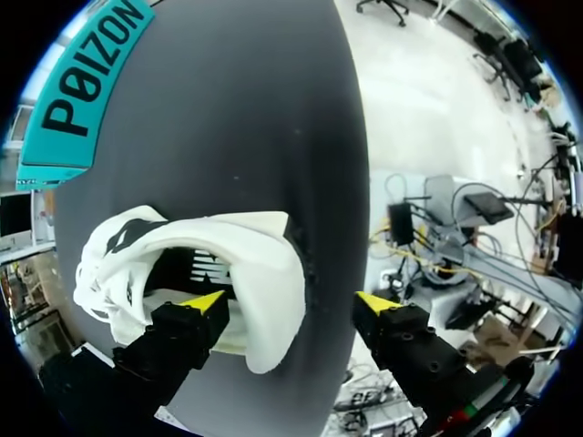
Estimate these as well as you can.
Which has more distance from the camera: the point at (326, 237) or the shoe at (259, 259)? point at (326, 237)
Now determine: the point at (262, 370) or the point at (257, 177), which is farther from the camera? point at (257, 177)
Tell me the distance between the camera and the point at (288, 93). Report lengths in m. 0.158
Find the distance between the point at (223, 199) and the camera. Report lengths in m. 0.170
What's the range from the camera to the point at (218, 216)? Report lengths in m. 0.166
What's the distance to the point at (348, 259) from the camera position? Report lengths in m. 0.174
What is the distance between the point at (348, 259) and the shoe at (259, 259), measured point to point? Report lengths in m. 0.108
How far apart, point to point, are the point at (223, 199) and the point at (262, 370)? Report lengths in m. 0.144
